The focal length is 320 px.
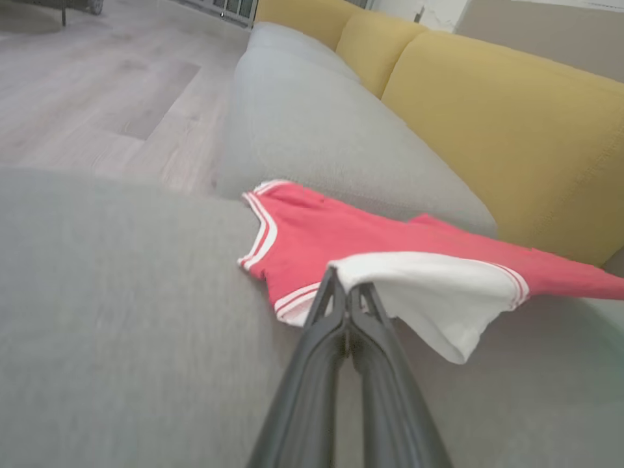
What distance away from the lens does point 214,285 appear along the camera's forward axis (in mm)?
226

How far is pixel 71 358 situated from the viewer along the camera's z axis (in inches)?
6.50

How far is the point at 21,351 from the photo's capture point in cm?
16.2

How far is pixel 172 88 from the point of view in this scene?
1511 millimetres

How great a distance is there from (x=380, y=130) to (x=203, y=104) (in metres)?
1.042

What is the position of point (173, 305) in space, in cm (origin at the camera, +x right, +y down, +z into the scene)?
(-8.5, 4.4, 20.5)

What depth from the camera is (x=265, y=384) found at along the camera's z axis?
0.178 metres

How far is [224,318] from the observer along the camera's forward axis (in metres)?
0.206

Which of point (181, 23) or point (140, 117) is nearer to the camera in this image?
point (140, 117)

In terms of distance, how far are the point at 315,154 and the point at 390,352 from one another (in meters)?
0.490

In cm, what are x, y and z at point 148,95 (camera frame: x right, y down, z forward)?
(-69.0, -58.6, 136.3)

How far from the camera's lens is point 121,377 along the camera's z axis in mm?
164

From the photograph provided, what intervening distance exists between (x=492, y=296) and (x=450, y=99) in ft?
3.158

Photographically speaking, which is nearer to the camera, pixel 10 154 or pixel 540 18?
pixel 10 154

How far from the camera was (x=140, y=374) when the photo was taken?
167 mm

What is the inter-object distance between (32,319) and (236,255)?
12.4cm
